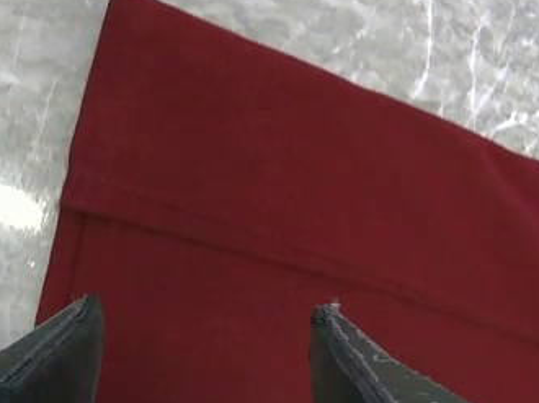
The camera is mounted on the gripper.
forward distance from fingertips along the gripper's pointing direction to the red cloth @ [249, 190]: 14 cm
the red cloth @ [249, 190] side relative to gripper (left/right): right
